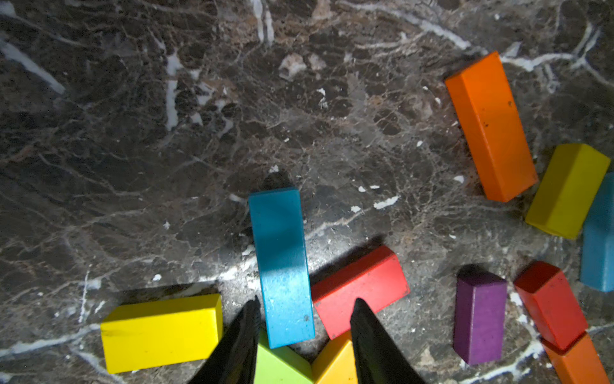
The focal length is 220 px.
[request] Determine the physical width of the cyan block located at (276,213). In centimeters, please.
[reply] 2.8 centimeters
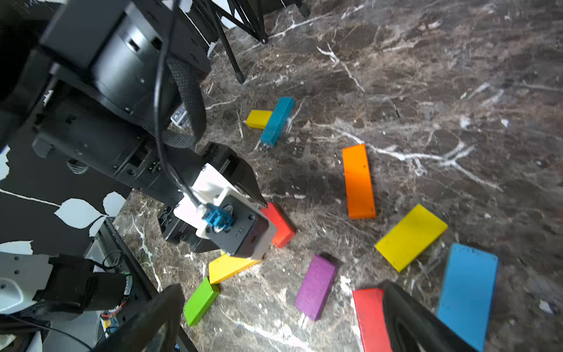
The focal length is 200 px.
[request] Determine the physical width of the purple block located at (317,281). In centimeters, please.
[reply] 2.9 centimeters
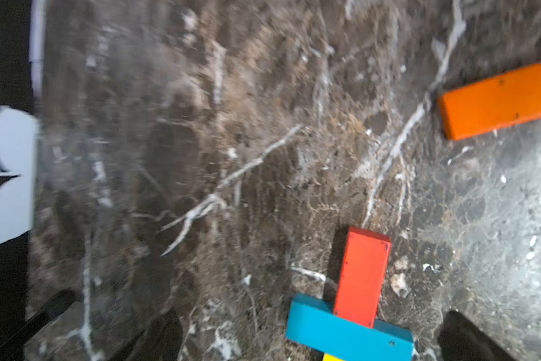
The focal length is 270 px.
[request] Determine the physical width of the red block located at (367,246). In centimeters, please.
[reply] 2.9 centimeters
